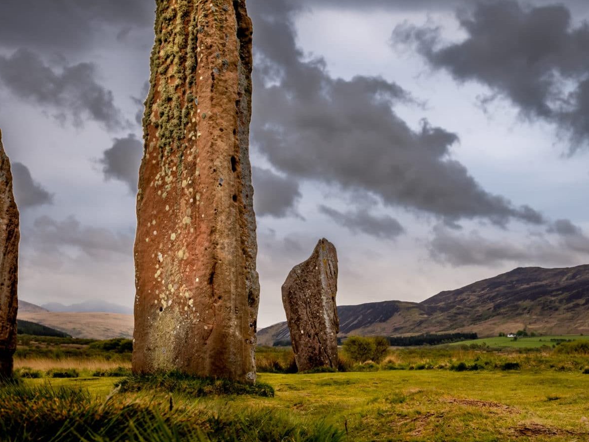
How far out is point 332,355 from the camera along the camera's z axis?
1699cm

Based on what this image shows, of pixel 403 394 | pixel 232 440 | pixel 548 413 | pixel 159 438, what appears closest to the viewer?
pixel 159 438

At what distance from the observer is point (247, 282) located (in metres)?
8.63

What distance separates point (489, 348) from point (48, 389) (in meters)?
62.1

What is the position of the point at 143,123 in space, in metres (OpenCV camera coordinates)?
(-2.82, -1.86, 10.26)

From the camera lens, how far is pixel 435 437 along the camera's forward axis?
4.69 meters

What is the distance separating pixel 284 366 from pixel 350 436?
1326cm

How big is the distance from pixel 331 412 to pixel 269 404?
36.9 inches

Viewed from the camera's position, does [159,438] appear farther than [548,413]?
No

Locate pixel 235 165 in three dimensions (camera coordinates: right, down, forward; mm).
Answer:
(-944, -918, 8756)

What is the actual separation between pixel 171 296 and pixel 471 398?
497 centimetres

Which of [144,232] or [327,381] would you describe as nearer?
[144,232]

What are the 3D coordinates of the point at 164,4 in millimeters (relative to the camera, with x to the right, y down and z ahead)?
(-2537, -4316, 10684)

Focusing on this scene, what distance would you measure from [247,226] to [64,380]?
6.38m

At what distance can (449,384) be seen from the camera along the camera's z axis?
1014 centimetres

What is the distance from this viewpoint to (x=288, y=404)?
696cm

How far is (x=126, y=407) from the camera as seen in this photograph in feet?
10.4

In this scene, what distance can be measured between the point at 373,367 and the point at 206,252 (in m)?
10.8

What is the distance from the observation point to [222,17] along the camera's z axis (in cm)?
930

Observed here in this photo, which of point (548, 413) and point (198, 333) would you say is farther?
point (198, 333)

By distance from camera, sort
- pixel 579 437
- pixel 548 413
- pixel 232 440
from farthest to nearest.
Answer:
pixel 548 413 > pixel 579 437 > pixel 232 440

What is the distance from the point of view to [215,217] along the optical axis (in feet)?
27.3

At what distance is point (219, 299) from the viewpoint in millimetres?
8150
